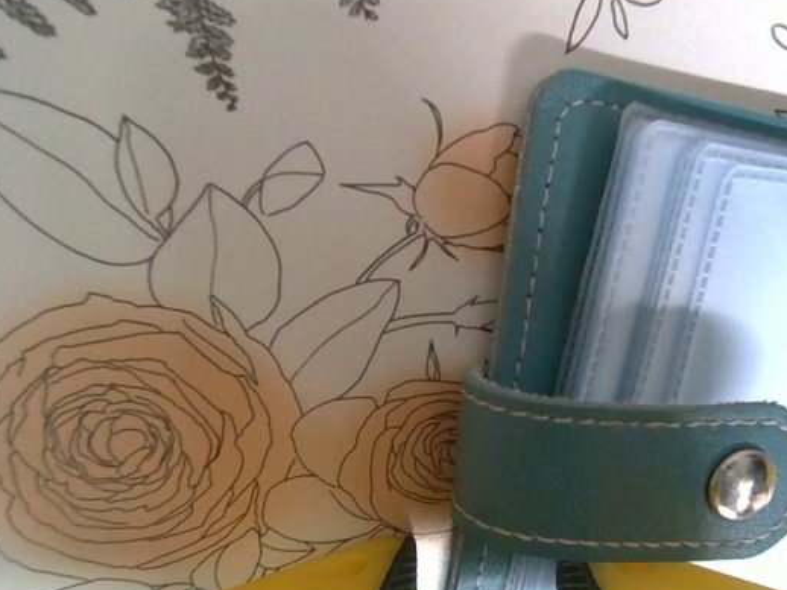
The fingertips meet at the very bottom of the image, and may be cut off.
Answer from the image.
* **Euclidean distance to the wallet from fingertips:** 2 in
